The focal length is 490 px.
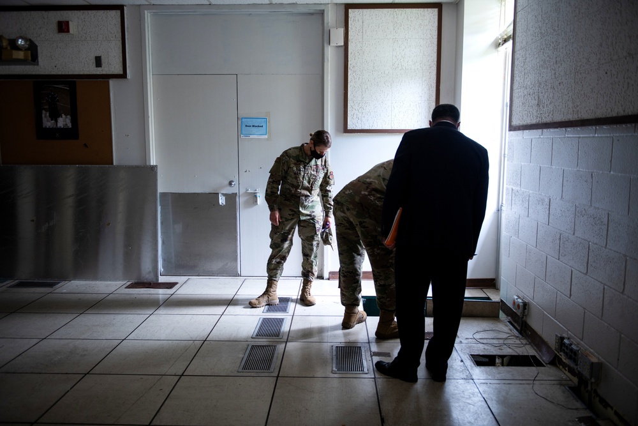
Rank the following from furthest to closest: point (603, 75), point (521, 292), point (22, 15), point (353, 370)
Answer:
point (22, 15)
point (521, 292)
point (353, 370)
point (603, 75)

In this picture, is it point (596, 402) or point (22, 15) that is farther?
point (22, 15)

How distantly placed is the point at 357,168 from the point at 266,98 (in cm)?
111

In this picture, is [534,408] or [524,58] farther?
[524,58]

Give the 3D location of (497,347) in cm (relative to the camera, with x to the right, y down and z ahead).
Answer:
(115, 86, 315)

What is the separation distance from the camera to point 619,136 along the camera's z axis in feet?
7.25

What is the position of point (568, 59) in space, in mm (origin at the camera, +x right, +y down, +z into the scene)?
(1366, -843, 2678)

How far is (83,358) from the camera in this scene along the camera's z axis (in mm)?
3012

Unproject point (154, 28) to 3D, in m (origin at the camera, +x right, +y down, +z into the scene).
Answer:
(-1.56, -1.76, 4.65)

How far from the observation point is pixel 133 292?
4.42 m

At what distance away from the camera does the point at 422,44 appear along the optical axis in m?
4.52

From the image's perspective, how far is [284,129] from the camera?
472cm

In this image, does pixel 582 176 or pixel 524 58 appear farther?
pixel 524 58

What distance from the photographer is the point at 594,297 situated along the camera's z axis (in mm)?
2422

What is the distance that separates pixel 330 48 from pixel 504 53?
1.55m

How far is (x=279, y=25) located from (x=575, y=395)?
3.82 metres

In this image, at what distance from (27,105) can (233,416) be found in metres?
3.92

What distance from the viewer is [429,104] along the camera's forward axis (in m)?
4.57

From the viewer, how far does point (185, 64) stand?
4680 mm

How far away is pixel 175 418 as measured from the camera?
2.35 m

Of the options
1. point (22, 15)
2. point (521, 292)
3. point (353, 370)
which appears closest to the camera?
point (353, 370)

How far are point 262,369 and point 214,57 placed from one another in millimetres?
3063

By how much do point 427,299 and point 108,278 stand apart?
3.07 meters
